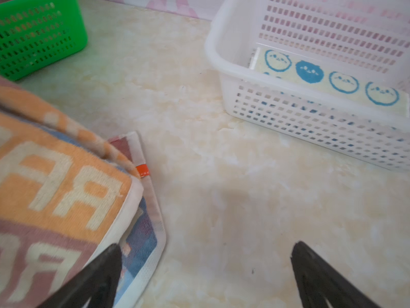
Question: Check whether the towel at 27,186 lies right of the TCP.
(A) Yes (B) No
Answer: B

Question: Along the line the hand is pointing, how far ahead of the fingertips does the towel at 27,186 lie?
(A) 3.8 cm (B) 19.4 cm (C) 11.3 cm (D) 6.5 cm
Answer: A

